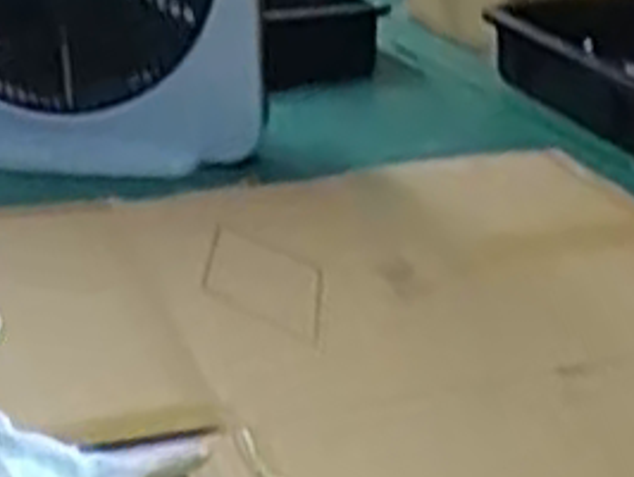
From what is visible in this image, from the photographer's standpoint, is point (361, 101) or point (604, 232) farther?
point (361, 101)

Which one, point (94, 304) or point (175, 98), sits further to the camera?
point (175, 98)

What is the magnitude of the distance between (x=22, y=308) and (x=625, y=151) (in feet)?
1.924

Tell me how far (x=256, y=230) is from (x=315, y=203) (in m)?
0.089

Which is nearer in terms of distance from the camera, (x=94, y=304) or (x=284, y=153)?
(x=94, y=304)

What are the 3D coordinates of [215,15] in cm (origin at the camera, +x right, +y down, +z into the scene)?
(-8.8, -19.3, 126.9)

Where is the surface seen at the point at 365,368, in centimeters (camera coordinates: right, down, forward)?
(3.1, 8.3, 95.9)

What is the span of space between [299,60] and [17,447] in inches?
35.41

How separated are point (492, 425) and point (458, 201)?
1.194 ft

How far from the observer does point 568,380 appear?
923 millimetres

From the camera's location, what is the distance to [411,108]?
159.5 centimetres

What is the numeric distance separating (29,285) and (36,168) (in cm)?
28.5

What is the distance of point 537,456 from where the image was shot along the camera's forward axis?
2.777 feet

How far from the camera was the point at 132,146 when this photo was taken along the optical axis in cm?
134.6

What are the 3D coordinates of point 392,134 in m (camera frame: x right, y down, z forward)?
(0.076, -0.106, 1.504)

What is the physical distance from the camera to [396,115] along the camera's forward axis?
1.557m

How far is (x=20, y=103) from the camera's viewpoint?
1.366 meters

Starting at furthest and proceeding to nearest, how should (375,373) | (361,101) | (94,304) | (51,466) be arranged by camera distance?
(361,101)
(94,304)
(375,373)
(51,466)

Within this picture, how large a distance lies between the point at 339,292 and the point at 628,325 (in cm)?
20.9

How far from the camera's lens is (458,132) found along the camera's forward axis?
1.552m

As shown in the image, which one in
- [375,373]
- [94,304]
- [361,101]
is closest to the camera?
[375,373]

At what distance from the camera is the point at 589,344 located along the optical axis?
0.959 metres

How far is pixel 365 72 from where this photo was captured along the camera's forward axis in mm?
1678
